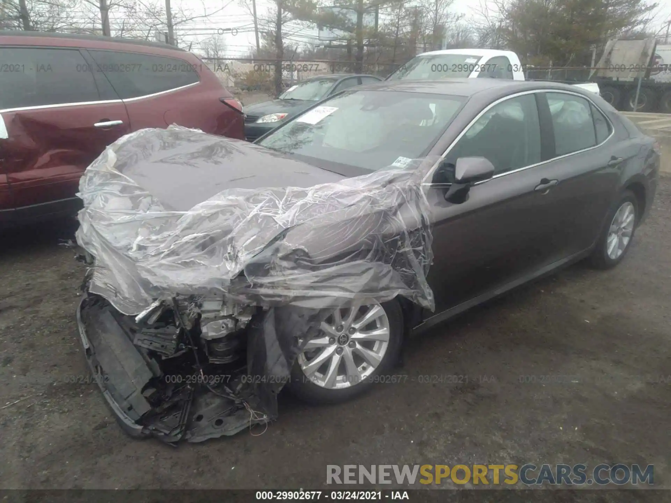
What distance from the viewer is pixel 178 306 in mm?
2229

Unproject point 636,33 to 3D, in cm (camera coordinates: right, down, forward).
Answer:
(1477, -1070, 2470)

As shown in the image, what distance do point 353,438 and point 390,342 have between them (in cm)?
55

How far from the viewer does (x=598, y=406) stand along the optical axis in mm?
2812

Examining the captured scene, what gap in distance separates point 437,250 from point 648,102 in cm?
1889

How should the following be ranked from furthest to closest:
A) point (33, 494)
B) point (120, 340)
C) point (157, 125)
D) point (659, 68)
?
point (659, 68) > point (157, 125) > point (120, 340) > point (33, 494)

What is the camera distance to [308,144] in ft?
11.8

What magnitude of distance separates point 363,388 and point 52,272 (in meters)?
2.88

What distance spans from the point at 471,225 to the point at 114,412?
217 centimetres

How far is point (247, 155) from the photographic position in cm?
331

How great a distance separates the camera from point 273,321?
7.47ft

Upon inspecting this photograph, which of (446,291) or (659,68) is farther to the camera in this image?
(659,68)

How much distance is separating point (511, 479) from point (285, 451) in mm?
1056

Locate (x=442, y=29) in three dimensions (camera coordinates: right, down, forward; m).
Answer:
(4.71, -9.80, 22.17)

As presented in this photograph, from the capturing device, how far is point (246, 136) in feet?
25.7

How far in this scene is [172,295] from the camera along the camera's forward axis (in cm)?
216

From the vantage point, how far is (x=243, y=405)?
2439 millimetres

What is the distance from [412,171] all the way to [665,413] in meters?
1.94

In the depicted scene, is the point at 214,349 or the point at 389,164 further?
the point at 389,164

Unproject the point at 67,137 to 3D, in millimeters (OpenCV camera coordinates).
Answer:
(-2245, -952, 4211)

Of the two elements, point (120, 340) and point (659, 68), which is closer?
point (120, 340)

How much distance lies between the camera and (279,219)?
232 cm

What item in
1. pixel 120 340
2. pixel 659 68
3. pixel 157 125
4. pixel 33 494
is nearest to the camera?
pixel 33 494
